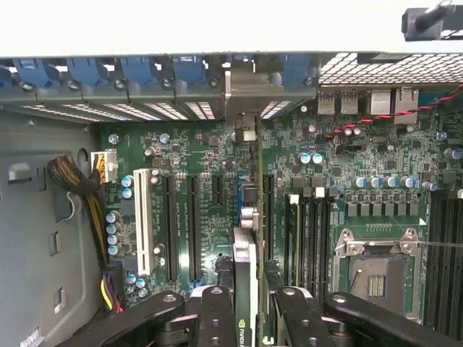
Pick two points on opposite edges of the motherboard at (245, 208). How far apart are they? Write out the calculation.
Physical span ~ 27.4 cm
Endpoints: (105, 205), (429, 212)
Span in the image = sqrt((429 - 105)**2 + (212 - 205)**2) = 324 px
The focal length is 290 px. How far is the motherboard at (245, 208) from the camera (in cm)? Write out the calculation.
Depth = focal length * physical span / span in the image = 290 * 27.4 / 324 = 24.5 cm
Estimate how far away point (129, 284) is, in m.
0.239
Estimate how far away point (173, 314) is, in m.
0.099
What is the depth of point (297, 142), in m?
0.234
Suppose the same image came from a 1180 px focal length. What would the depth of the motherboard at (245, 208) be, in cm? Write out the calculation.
Depth = focal length * physical span / span in the image = 1180 * 27.4 / 324 = 99.8 cm
